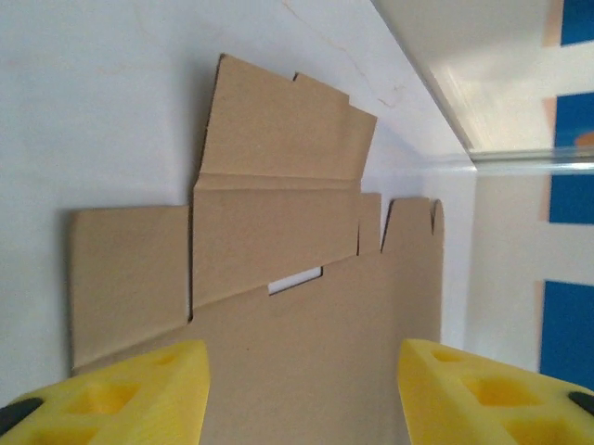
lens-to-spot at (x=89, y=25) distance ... 11.5 cm
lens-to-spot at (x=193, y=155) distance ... 15.2 cm
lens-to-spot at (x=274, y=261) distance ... 20.1 cm
